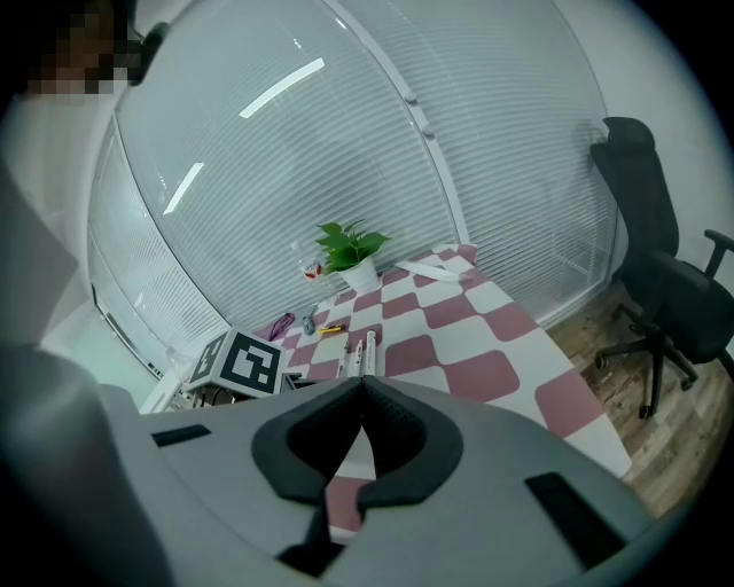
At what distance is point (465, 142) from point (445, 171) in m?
0.125

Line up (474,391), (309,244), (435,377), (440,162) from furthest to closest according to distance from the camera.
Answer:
(309,244) → (440,162) → (435,377) → (474,391)

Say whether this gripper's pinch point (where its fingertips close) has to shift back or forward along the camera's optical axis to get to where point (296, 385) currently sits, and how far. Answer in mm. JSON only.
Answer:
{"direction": "forward", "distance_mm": 68}

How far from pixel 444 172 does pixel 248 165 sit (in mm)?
623

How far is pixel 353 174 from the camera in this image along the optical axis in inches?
18.08

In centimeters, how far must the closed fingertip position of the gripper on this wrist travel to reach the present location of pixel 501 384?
18.6

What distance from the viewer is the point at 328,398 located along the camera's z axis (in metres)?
0.074

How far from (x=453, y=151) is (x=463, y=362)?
1.854 feet

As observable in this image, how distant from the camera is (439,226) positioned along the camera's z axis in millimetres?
522

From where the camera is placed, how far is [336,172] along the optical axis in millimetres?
457

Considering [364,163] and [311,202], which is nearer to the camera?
[364,163]

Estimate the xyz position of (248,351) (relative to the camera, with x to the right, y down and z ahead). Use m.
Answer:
(-0.116, 0.060, 0.147)

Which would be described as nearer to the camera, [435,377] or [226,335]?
[226,335]

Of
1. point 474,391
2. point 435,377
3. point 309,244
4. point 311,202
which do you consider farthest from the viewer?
point 309,244

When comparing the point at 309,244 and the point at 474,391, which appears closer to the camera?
the point at 474,391

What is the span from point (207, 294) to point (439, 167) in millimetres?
1126

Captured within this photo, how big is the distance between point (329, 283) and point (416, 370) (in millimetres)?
392

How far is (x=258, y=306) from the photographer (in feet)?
2.382

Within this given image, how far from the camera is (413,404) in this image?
6.7 centimetres

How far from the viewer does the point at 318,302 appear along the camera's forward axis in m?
0.652

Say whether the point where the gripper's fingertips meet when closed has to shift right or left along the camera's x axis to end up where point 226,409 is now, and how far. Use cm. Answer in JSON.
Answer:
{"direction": "left", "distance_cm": 4.9}

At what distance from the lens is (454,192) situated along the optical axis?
0.446 m

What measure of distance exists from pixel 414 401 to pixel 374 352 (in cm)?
23.6

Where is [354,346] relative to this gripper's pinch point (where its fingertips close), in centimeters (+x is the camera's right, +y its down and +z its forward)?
(-1.4, 6.4, 24.3)

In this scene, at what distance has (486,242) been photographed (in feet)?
1.756

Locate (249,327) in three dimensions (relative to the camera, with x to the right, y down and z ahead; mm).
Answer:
(-606, 192, 800)

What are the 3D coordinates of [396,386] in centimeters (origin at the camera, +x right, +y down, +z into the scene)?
(1.7, 5.4, 8.9)
